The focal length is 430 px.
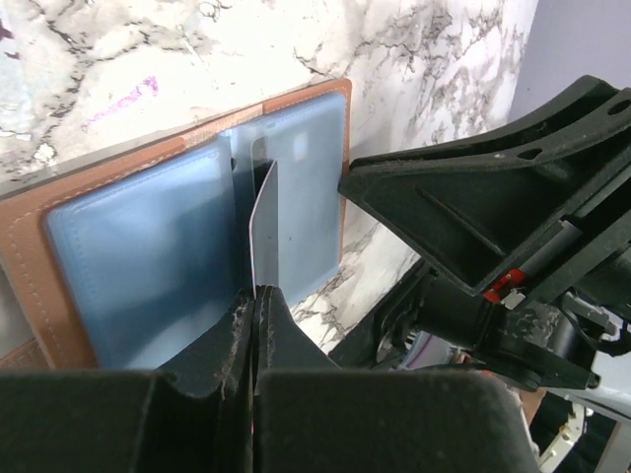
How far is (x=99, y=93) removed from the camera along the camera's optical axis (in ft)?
0.35

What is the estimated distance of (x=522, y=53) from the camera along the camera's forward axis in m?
0.53

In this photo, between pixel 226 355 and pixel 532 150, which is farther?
pixel 532 150

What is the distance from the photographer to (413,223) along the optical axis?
0.20m

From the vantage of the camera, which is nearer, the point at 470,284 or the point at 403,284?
the point at 470,284

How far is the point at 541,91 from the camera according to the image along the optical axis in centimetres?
57.6

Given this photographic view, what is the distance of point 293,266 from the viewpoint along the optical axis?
0.20 meters

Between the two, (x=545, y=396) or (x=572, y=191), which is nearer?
(x=572, y=191)

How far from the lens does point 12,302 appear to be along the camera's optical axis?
10.3 centimetres

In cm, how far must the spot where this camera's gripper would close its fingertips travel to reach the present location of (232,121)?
6.2

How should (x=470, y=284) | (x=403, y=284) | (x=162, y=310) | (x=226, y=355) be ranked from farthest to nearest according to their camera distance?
(x=403, y=284) → (x=470, y=284) → (x=162, y=310) → (x=226, y=355)

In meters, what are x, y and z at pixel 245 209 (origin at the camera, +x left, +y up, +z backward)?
(0.026, 0.010, -0.158)

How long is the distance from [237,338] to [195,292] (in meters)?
0.06

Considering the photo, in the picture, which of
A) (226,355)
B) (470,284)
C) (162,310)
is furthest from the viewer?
(470,284)

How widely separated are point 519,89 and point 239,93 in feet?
1.80

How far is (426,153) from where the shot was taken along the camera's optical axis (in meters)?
0.21

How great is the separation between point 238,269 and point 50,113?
0.277ft

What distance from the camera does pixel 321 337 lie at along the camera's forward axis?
0.28 meters

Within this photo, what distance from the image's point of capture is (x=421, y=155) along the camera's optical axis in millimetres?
215

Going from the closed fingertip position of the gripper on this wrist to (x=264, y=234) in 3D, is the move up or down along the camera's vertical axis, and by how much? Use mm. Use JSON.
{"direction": "up", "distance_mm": 22}

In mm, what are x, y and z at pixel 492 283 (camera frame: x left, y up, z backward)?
(-80, -21, -200)

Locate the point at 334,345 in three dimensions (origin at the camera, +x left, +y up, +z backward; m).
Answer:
(-0.013, -0.077, -0.303)

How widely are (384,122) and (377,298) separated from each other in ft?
0.49

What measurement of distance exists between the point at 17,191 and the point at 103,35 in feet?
0.15

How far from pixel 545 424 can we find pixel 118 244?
1.53 meters

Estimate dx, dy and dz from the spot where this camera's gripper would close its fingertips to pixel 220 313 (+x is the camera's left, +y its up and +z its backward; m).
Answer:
(0.017, -0.009, -0.014)

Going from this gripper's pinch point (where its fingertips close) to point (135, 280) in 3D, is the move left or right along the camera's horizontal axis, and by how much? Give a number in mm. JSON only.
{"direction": "left", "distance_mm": 34}
